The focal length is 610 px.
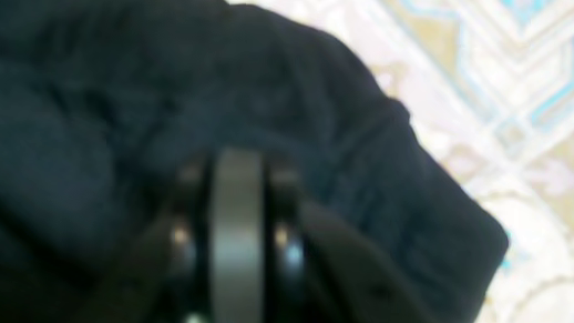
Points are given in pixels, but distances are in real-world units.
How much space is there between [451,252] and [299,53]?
6.2cm

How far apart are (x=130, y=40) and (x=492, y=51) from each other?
0.106 meters

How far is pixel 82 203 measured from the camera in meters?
0.151

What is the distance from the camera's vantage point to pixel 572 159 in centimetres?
17.6

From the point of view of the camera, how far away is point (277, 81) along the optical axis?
15.0 centimetres

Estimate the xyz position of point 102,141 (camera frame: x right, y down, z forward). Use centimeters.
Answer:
(-4.9, -0.5, 15.9)

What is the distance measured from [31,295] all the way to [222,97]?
6.9cm

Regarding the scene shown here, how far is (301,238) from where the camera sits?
0.319 ft

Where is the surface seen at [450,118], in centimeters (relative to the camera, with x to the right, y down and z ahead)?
(4.6, -1.2, 18.0)

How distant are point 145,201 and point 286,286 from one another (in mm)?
67

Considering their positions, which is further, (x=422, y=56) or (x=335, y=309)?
(x=422, y=56)

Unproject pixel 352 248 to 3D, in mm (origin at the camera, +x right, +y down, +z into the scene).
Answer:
(10, 13, 92)

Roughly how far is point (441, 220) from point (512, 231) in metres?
0.027

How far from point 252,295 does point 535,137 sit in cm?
11.6

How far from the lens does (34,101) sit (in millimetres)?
165

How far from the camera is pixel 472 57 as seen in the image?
189 mm

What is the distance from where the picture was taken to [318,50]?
0.154 meters

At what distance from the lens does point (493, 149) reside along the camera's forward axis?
177 mm

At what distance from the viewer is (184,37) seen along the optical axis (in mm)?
163
